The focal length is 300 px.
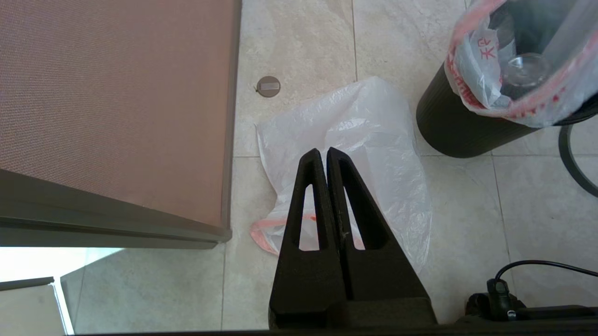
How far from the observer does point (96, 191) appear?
24.6 centimetres

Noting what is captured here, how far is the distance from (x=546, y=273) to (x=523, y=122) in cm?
41.0

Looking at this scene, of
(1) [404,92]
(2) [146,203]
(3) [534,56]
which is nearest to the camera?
(2) [146,203]

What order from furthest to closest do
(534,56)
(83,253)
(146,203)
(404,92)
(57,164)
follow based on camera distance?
1. (404,92)
2. (83,253)
3. (534,56)
4. (146,203)
5. (57,164)

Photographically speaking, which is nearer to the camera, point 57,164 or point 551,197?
point 57,164

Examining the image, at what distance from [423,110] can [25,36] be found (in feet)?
2.173

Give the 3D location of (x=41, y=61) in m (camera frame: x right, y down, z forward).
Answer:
(-0.163, -0.072, 0.197)

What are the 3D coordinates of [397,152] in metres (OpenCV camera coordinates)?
(0.189, -0.041, 0.573)

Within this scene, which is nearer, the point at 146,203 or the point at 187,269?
the point at 146,203

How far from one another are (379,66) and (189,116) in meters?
0.535

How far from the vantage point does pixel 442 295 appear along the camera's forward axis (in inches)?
25.24

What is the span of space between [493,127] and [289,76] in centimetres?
47.6

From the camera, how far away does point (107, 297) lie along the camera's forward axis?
2.077ft

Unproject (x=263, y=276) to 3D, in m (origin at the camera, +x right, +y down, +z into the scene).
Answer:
(-0.068, 0.212, 0.642)

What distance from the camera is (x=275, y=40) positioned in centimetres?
81.3

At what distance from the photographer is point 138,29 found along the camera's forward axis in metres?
0.319

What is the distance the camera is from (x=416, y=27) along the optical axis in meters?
0.830

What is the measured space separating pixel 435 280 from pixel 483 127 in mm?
332

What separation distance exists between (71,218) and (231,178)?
0.496 m

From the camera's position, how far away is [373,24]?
82.7cm

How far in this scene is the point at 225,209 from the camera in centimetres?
63.3

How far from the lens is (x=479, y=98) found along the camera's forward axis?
45.4cm

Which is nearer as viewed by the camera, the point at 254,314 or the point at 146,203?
the point at 146,203
